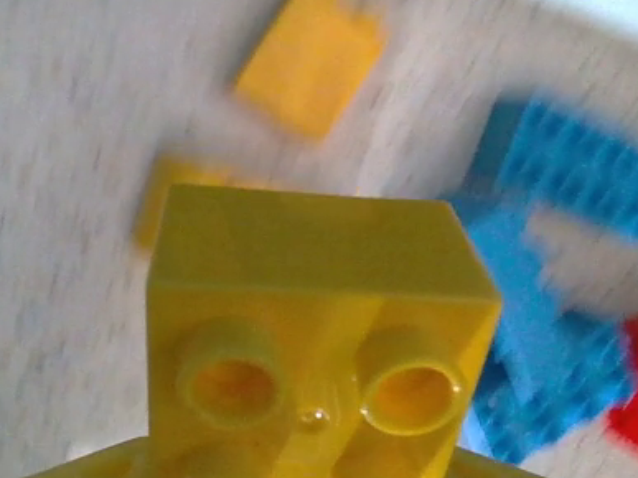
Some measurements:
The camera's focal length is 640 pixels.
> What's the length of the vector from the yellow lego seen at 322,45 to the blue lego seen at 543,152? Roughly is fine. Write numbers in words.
three inches
